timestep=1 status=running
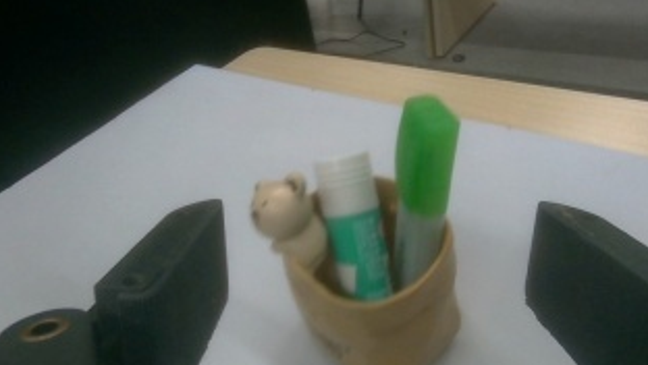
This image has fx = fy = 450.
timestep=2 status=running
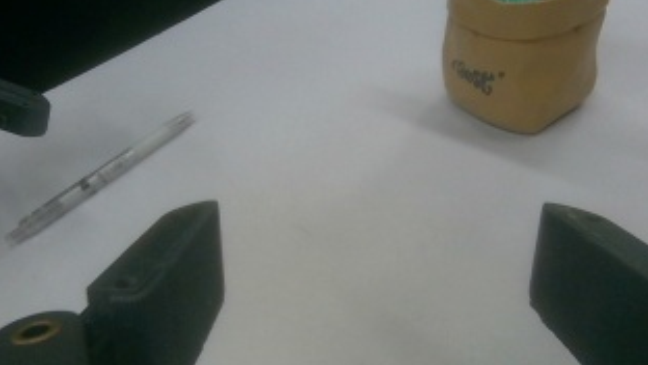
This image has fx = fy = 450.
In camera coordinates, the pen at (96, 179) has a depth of 31.3 cm.
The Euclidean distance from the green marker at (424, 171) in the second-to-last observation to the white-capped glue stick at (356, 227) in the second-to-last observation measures 4.7 cm.
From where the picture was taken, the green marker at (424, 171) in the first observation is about 16.0 cm away.
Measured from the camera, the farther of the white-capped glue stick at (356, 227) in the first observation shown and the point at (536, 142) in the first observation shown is the point at (536, 142) in the first observation shown.
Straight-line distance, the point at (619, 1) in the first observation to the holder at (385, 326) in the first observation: 216.9 cm.
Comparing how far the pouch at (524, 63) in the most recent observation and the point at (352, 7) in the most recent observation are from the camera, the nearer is the pouch at (524, 63) in the most recent observation.
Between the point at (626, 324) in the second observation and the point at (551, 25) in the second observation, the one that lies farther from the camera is the point at (551, 25) in the second observation.
